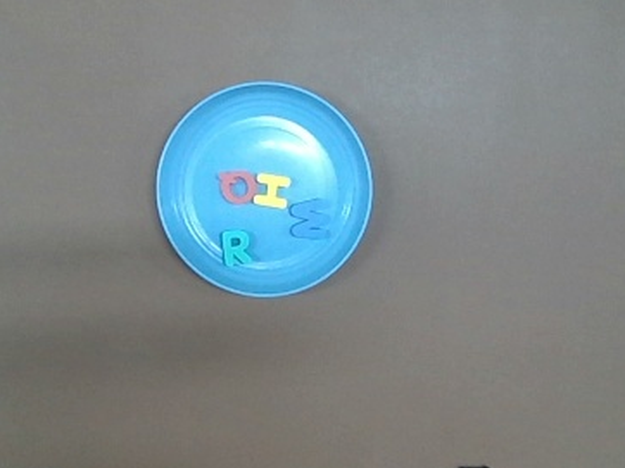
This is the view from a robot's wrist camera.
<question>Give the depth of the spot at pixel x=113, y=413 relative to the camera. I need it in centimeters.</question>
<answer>It's roughly 65.8 centimeters from the lens.</answer>
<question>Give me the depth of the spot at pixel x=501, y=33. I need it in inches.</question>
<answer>Estimated at 24.7 inches.</answer>
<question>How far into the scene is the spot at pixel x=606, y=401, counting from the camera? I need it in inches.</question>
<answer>26.7 inches.</answer>
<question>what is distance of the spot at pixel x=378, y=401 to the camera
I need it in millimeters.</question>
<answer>The depth is 668 millimeters.</answer>
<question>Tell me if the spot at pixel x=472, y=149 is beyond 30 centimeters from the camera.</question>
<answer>Yes</answer>
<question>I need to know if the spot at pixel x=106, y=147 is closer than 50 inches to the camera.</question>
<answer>Yes</answer>
